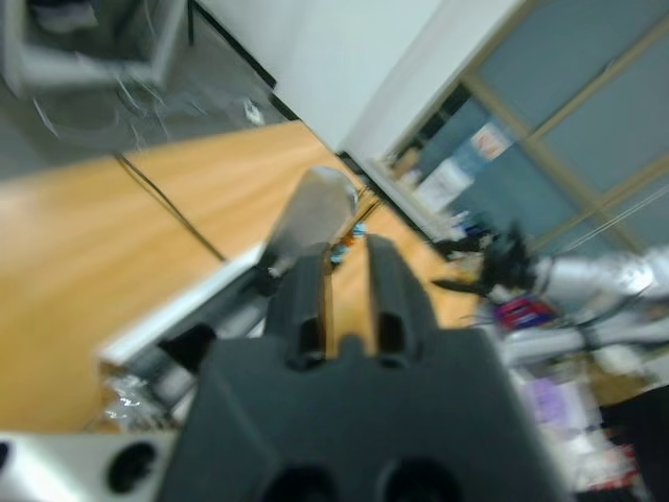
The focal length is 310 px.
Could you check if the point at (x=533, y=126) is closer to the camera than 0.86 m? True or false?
False.
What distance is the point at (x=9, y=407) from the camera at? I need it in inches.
Roughly 12.3 in.
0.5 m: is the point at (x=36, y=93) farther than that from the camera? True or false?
True.
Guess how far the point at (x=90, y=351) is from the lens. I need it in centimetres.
Roughly 37.9 cm.
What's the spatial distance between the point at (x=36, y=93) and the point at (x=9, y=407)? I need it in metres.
Roughly 1.713 m.
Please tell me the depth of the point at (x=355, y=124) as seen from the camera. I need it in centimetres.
Roughly 212.0 cm.
